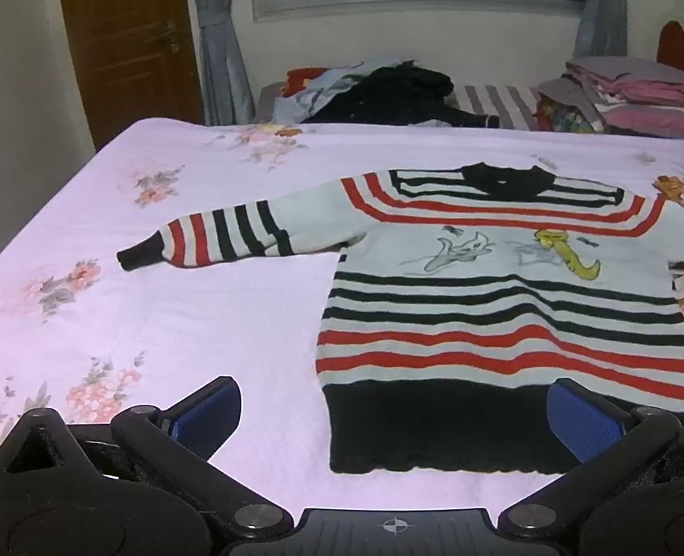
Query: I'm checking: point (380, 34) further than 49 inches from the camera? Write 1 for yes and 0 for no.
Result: 1
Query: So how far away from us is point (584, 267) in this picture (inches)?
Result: 21.3 inches
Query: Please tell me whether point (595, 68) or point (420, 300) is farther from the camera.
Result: Point (595, 68)
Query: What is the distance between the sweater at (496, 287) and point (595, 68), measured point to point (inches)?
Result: 51.1 inches
